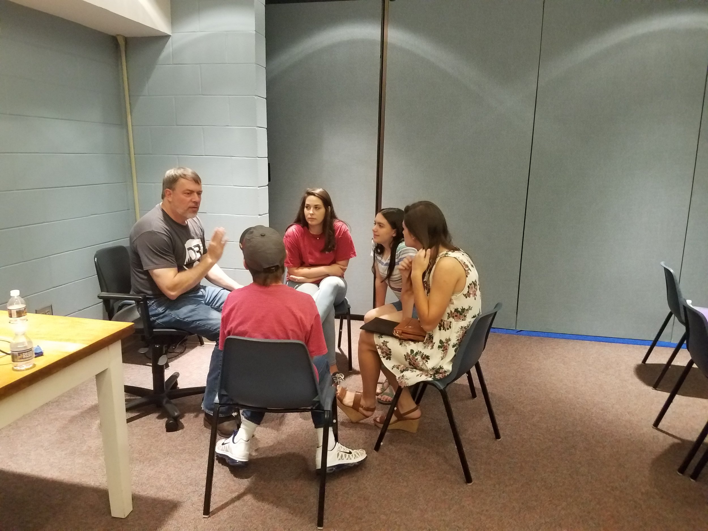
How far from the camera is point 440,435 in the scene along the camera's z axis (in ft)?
7.66

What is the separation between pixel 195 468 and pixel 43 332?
869mm

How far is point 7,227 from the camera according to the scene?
2508 millimetres

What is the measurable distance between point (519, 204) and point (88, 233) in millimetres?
2974

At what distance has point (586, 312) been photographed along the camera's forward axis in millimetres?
3643

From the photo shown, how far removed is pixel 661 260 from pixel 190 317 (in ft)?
10.6

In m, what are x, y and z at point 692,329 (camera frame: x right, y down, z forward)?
(1.51, 0.29, 2.14)

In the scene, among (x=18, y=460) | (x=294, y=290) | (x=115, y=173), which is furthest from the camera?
(x=115, y=173)

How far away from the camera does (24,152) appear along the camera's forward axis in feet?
8.43

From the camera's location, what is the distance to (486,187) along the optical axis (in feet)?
11.8

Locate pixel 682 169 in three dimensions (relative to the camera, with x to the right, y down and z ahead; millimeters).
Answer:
(2276, -668, 3330)

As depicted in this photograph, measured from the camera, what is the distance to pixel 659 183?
3.38m

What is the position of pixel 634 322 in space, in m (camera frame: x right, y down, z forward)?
(2.10, 0.43, 3.59)

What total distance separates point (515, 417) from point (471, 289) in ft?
2.95

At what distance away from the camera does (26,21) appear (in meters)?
2.51

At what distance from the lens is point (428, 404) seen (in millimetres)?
2637

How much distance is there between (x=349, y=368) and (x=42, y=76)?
2430mm

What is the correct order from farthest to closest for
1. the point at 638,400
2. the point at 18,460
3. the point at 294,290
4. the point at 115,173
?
the point at 115,173 → the point at 638,400 → the point at 18,460 → the point at 294,290

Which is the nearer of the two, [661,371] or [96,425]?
[96,425]

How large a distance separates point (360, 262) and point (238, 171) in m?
1.24

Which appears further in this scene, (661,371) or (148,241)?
(661,371)

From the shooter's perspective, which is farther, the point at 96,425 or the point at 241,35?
the point at 241,35

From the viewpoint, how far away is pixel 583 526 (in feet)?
5.79
